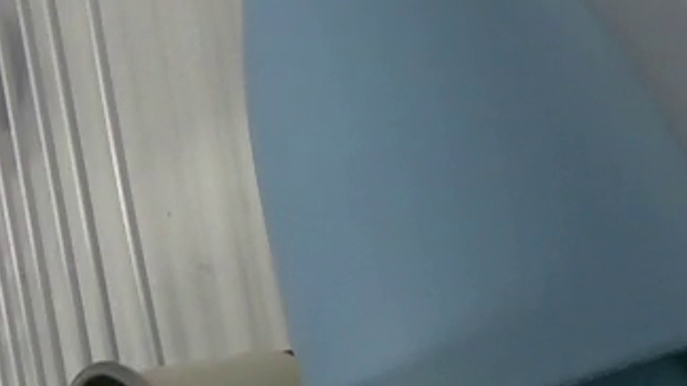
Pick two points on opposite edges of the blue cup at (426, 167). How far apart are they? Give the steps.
Physical span ≈ 6.6 cm
Endpoints: (268, 225), (643, 90)
Span in the image = sqrt((643 - 268)^2 + (225 - 90)^2) = 399 px
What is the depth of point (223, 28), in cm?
27.2
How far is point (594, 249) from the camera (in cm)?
11.1
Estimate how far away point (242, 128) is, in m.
0.270
